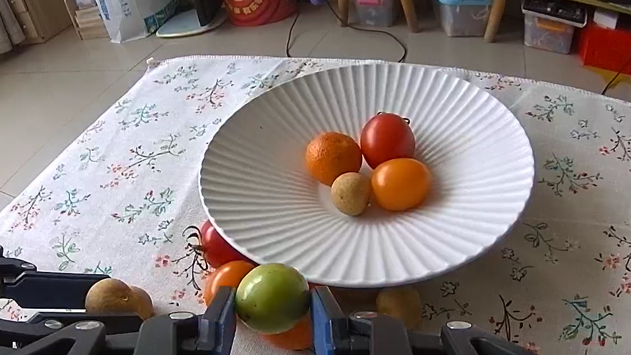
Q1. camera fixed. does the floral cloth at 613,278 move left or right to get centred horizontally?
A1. Left.

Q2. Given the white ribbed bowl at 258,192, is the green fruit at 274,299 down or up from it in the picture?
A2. Down.

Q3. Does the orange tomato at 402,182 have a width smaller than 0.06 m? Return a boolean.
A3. True

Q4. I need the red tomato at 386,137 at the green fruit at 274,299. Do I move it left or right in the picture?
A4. Left.

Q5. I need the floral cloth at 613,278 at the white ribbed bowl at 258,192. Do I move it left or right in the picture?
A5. Left.

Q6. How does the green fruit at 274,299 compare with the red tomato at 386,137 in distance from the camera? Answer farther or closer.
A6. Closer.

